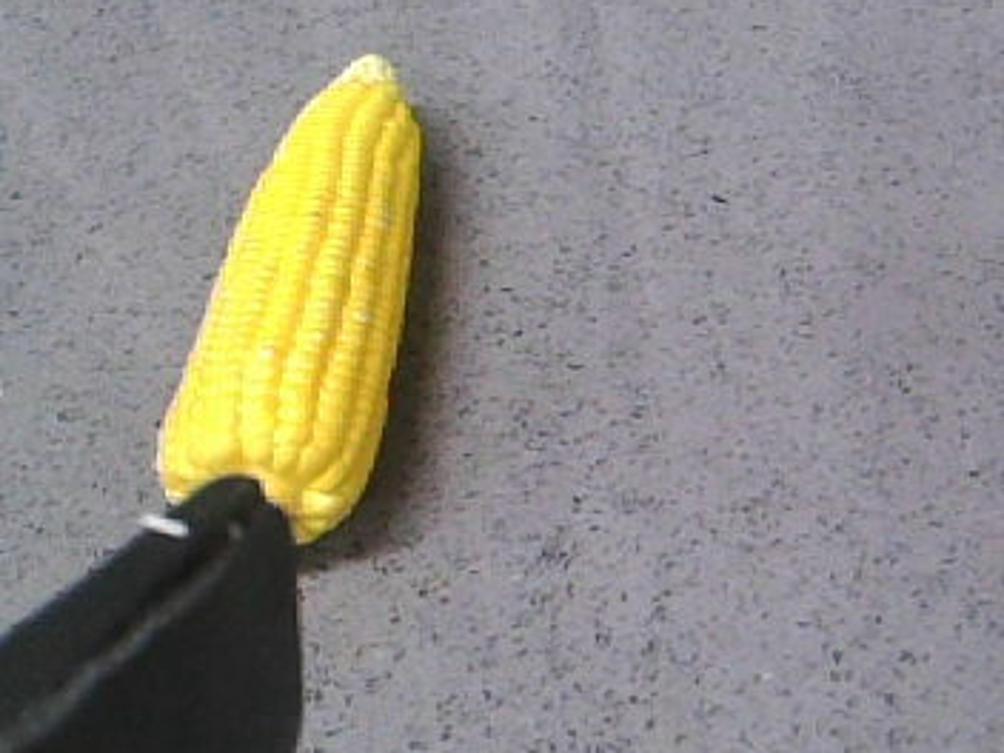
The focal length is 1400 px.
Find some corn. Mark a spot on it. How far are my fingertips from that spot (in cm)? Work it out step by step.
Where the fingertips would meet: pixel (734, 566), depth ≈ 11.7 cm
Corn: pixel (286, 383), depth ≈ 32.7 cm
Ahead = object depth − fingertip depth = 32.7 − 11.7 = 21.0 cm
Right of the fingertips ≈ -9.9 cm
Down from the fingertips ≈ 1.5 cm
Total distance = √(ahead² + right² + down²) = √(21.0² + (-9.9)² + 1.5²) = 23.3 cm
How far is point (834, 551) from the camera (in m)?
0.334
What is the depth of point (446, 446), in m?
0.368
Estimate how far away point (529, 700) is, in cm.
31.1
